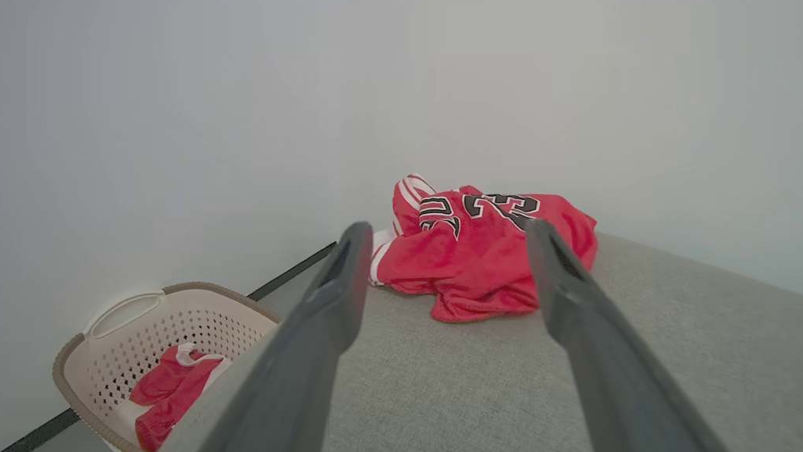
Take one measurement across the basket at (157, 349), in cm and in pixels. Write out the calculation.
Physical span ≈ 27.1 cm
Opposite edges: (89, 426), (215, 284)
Span in pixels = √((215 - 89)² + (426 - 284)²) = 190 px
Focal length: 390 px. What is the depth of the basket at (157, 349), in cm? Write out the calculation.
Distance from the camera = focal length · physical span / span in pixels = 390 · 27.1 / 190 = 55.6 cm
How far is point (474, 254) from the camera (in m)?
0.359
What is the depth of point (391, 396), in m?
0.278
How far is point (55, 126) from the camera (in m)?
0.479
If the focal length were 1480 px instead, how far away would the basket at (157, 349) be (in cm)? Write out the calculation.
Distance from the camera = focal length · physical span / span in pixels = 1480 · 27.1 / 190 = 211.1 cm
